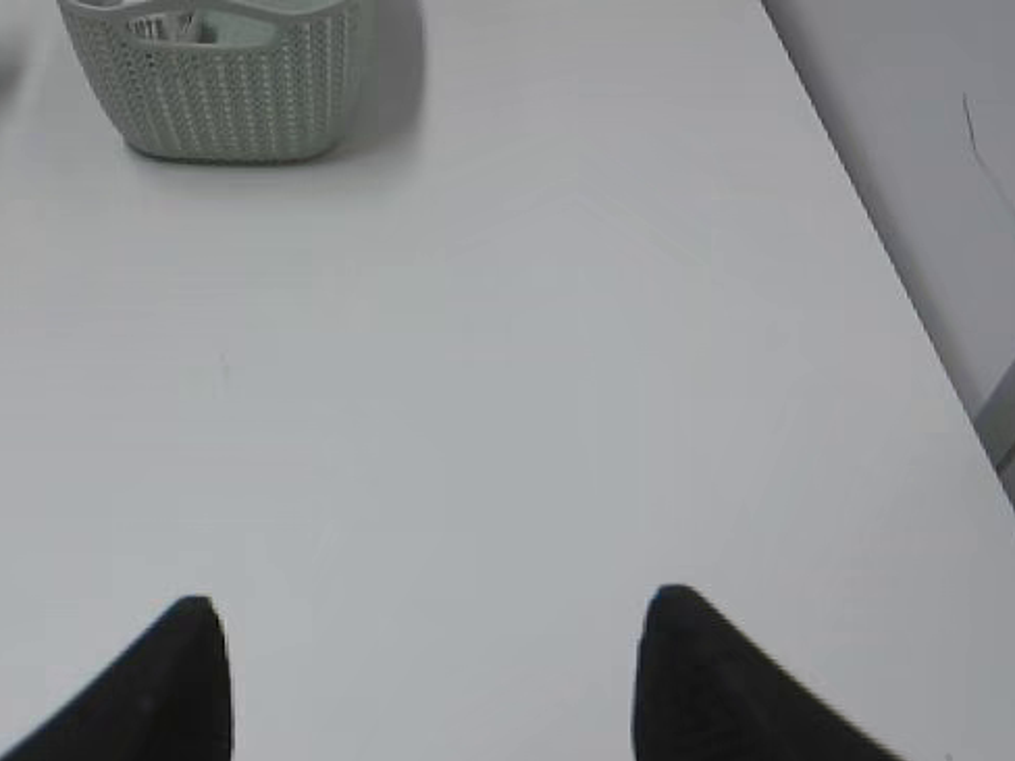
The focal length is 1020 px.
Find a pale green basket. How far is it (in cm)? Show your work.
Location: (221, 82)
Edges: (88, 81), (360, 81)
Span in the image = 360 - 88 = 272 px
Physical span ≈ 13.2 cm
Depth = focal length * physical span / span in the image = 1020 * 13.2 / 272 = 49.5 cm
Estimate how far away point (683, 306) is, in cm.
47.8
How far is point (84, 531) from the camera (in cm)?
39.7
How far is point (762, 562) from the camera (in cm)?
39.5
